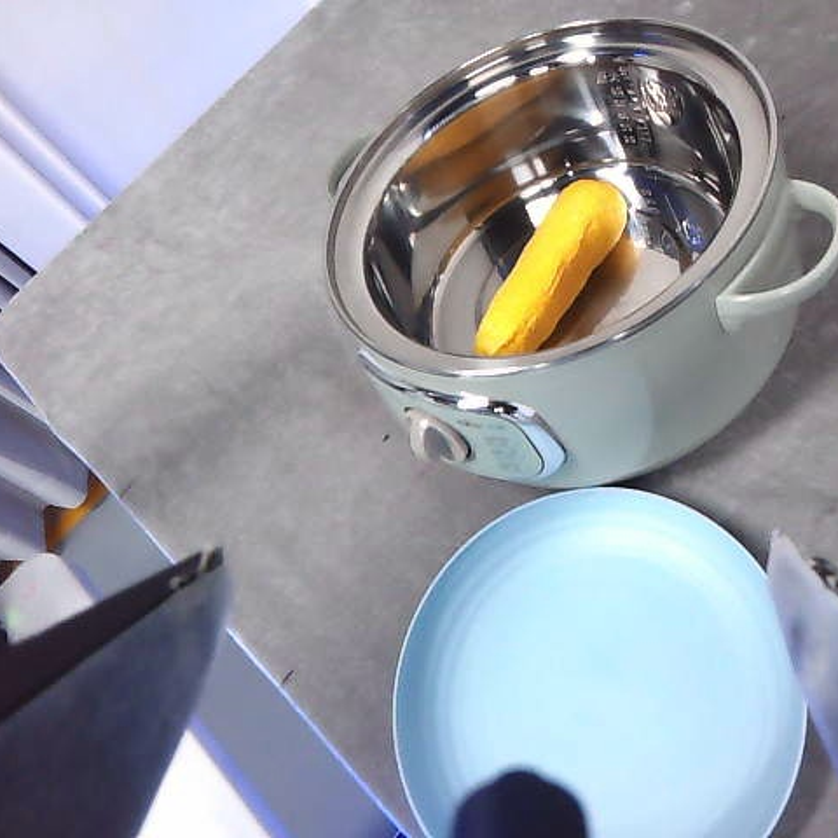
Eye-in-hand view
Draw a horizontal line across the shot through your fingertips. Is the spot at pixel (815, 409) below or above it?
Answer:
above
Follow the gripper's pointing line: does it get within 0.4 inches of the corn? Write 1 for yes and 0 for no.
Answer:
0
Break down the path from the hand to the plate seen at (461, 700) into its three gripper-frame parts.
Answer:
left by 0.9 inches, then down by 8.5 inches, then forward by 8.4 inches
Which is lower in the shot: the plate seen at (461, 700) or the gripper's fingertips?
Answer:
the plate seen at (461, 700)
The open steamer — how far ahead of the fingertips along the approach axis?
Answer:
9.2 inches
